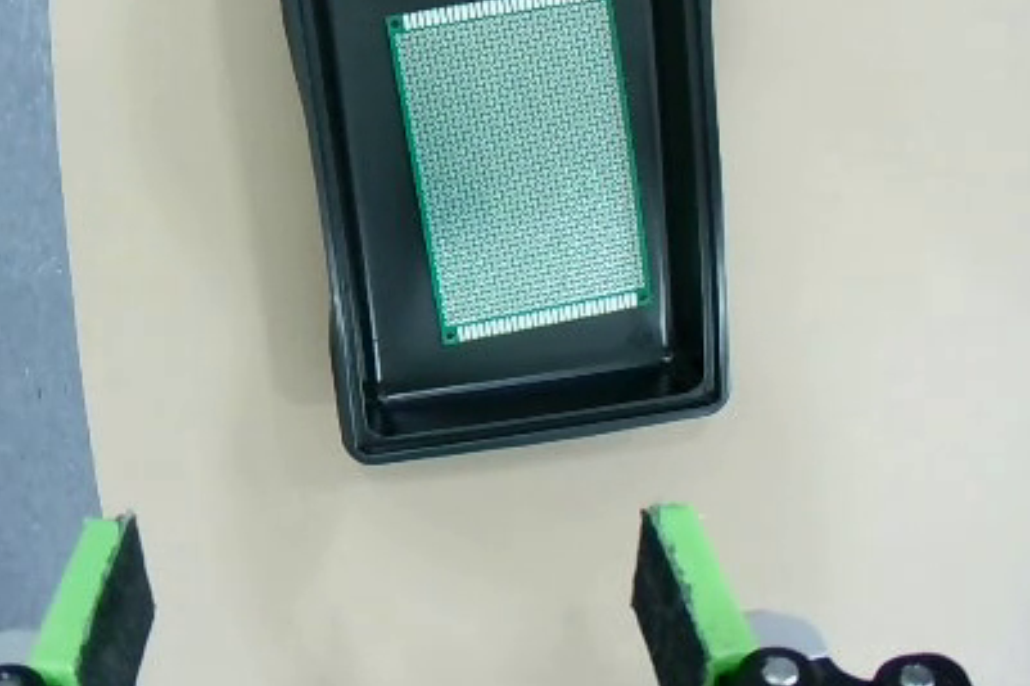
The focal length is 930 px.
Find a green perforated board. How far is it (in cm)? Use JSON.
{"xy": [507, 80], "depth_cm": 31.9}
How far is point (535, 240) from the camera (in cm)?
33.1
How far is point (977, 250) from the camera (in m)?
0.345
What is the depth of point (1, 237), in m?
1.199
